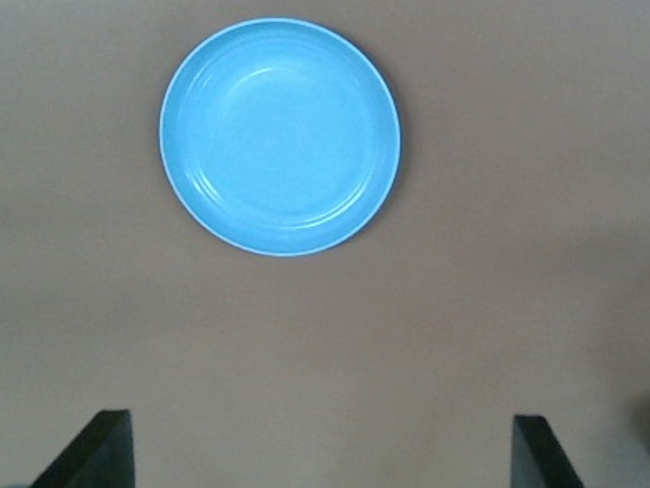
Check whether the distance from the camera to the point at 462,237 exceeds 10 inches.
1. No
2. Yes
2
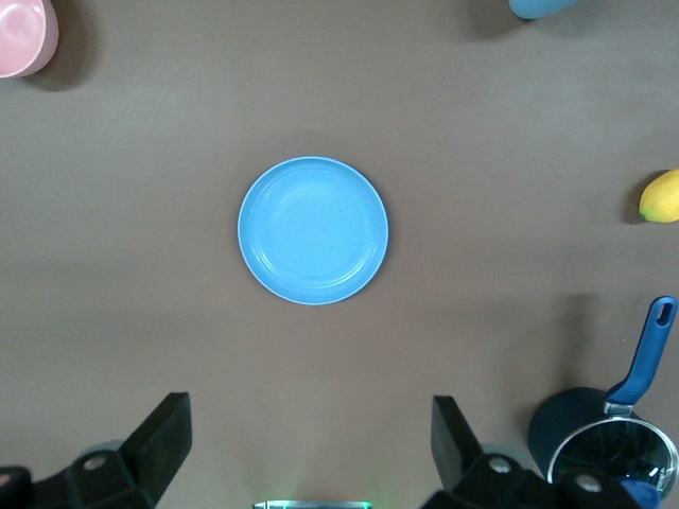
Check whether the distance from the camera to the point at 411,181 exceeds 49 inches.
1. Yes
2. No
2
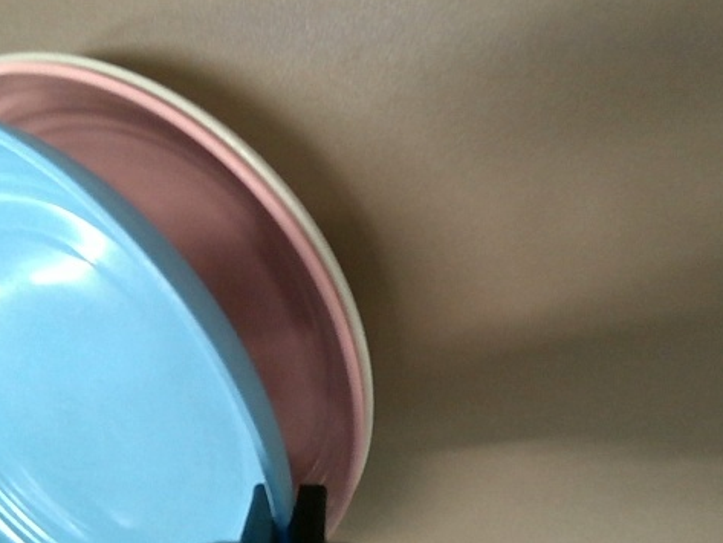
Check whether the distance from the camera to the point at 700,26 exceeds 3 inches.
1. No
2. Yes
2
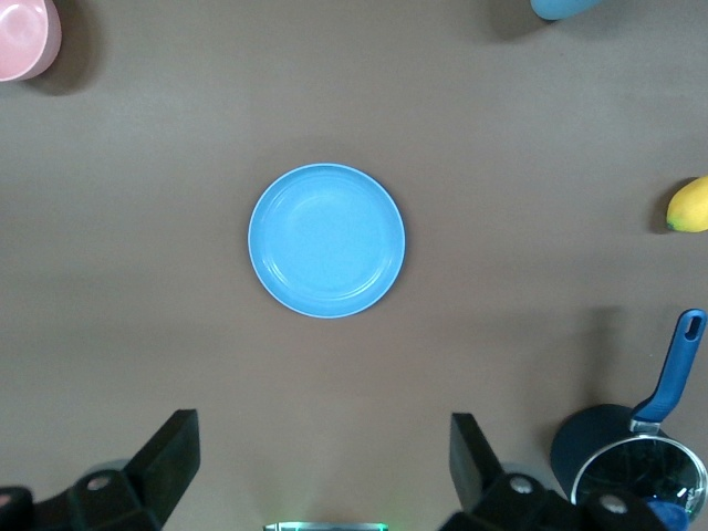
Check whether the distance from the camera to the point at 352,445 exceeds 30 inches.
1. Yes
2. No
2
